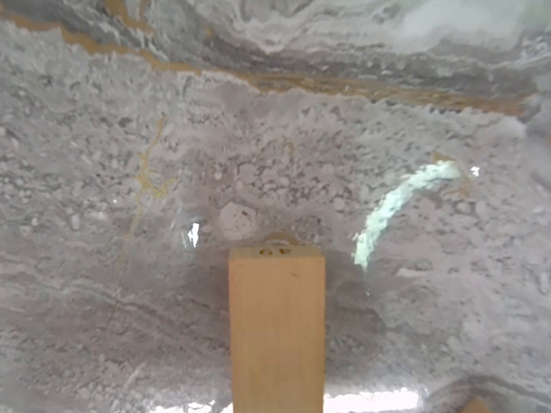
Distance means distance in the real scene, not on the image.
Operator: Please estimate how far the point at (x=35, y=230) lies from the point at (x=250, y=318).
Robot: Approx. 6.3 centimetres
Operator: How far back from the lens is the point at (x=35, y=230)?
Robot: Approx. 10.6 centimetres
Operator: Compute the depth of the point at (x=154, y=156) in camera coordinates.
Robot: Approx. 10.7 centimetres
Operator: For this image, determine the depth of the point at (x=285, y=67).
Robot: Approx. 10.9 centimetres
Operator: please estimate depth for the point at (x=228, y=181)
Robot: Approx. 11.0 centimetres
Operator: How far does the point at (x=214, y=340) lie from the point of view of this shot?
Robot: Approx. 11.4 centimetres
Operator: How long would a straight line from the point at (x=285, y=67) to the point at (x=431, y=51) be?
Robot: Approx. 4.0 centimetres
